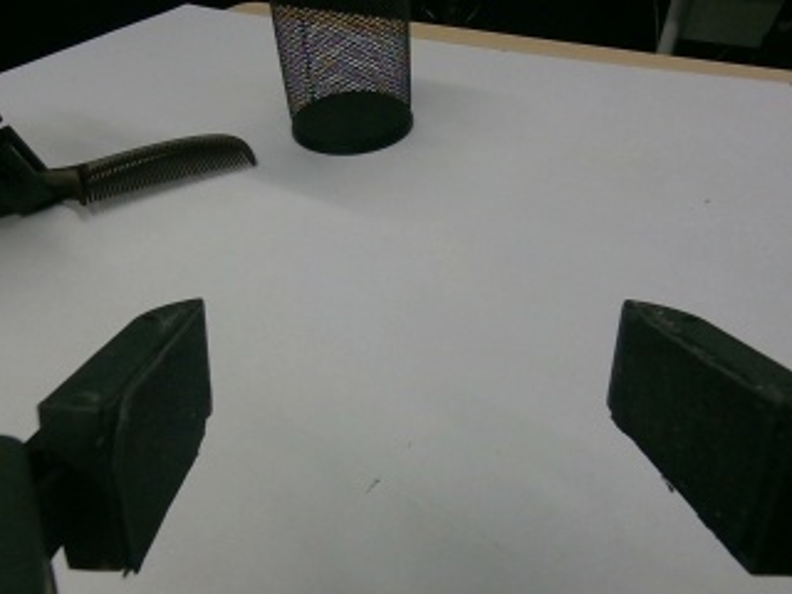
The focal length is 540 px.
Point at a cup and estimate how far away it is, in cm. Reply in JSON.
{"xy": [342, 40], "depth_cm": 29.4}
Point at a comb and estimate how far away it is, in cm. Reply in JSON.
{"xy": [194, 157], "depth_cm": 33.2}
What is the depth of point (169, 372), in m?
0.077
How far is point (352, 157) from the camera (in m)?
0.337
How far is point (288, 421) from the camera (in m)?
0.199
